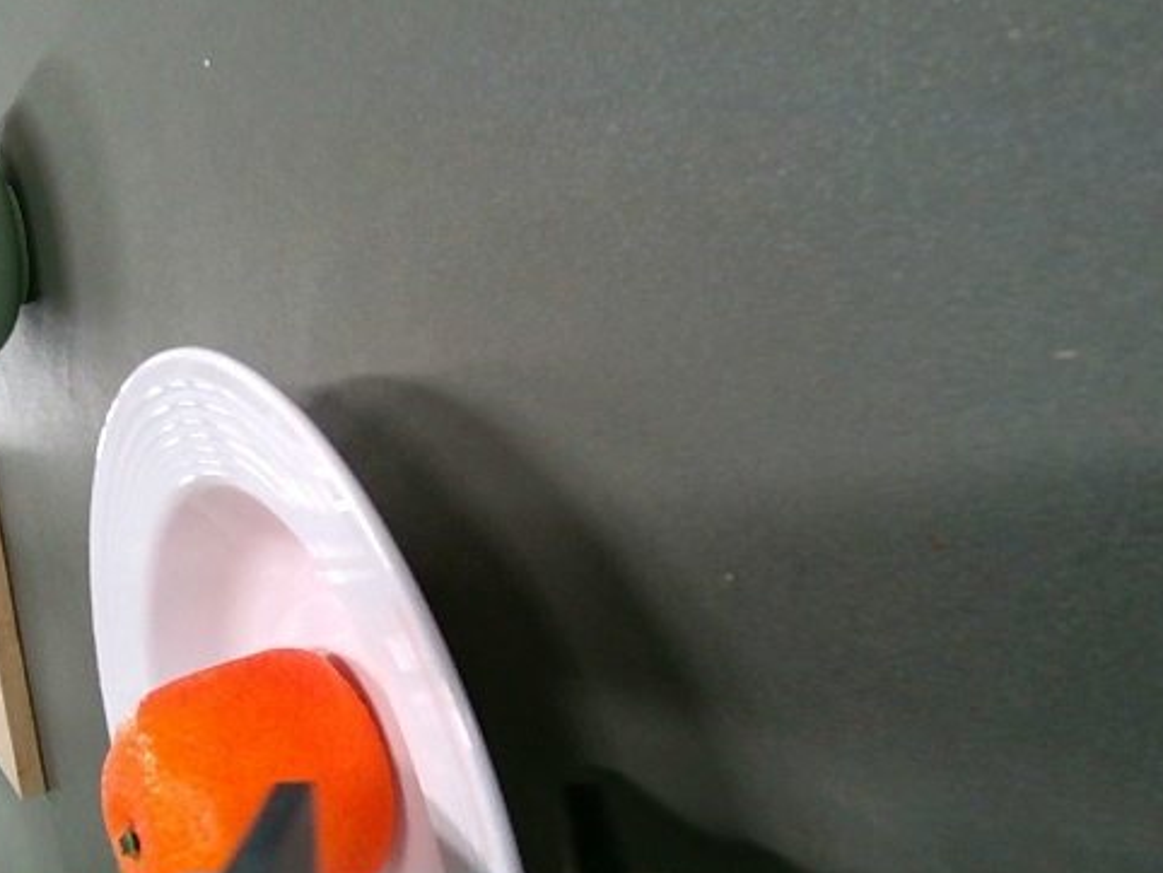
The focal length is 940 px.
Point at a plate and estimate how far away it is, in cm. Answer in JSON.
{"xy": [240, 543], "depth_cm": 23.8}
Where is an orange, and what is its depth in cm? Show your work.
Position in the image: (261, 719)
Opposite edges: (110, 754), (396, 800)
Span in pixels = √((396 − 110)² + (800 − 754)²) = 290 px
Real span ≈ 6.4 cm
Depth = focal length × real span / span in pixels = 940 × 6.4 / 290 = 20.7 cm
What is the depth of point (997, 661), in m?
0.109
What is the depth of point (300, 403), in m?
0.237
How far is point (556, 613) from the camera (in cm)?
17.1
